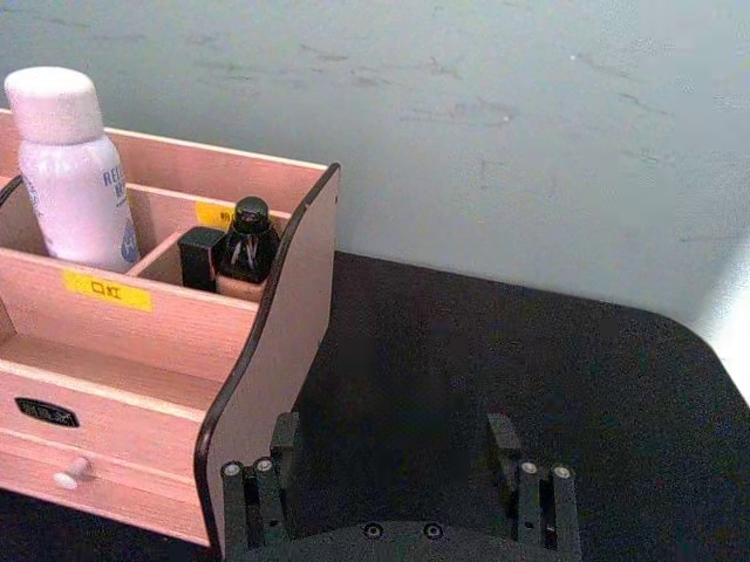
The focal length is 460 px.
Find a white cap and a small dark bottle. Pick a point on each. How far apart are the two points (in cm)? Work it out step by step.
White cap: pixel (53, 100), depth ≈ 20.4 cm
Small dark bottle: pixel (251, 246), depth ≈ 23.4 cm
Difference across the image ≈ 10.3 cm
Depth difference = 23.4 − 20.4 = 3.0 cm
Straight-line distance = √(difference across the image² + depth difference²) = √(10.3² + 3.0²) = 10.7 cm
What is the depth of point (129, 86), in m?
0.43
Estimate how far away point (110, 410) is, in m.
0.20
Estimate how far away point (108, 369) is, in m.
0.26
